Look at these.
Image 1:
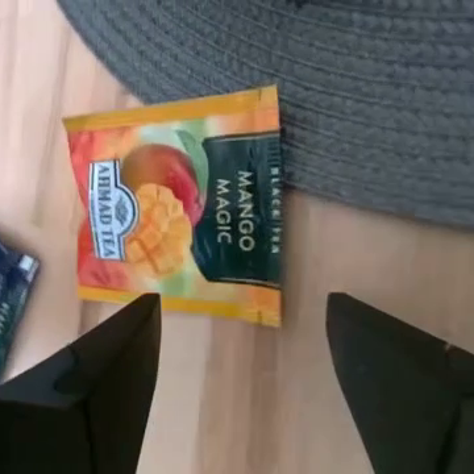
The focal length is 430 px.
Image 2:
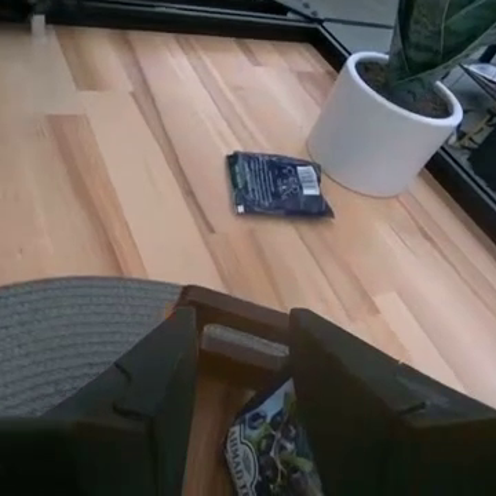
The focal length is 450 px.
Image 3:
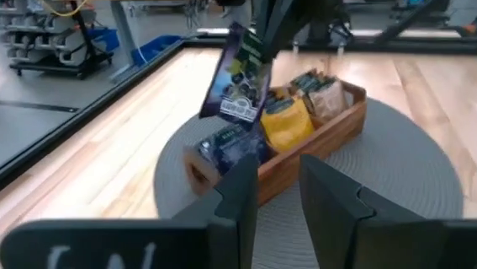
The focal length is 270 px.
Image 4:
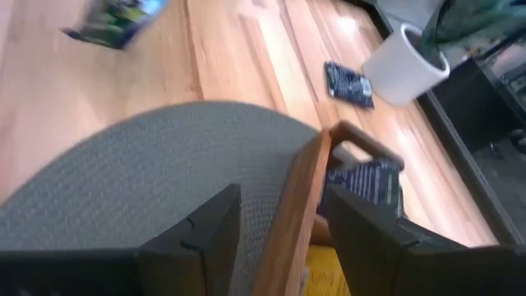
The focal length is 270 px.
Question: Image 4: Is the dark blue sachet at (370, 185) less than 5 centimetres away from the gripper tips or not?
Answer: No.

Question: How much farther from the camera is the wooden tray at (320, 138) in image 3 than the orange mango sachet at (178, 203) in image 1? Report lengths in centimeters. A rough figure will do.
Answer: 19

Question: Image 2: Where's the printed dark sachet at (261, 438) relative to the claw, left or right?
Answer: right

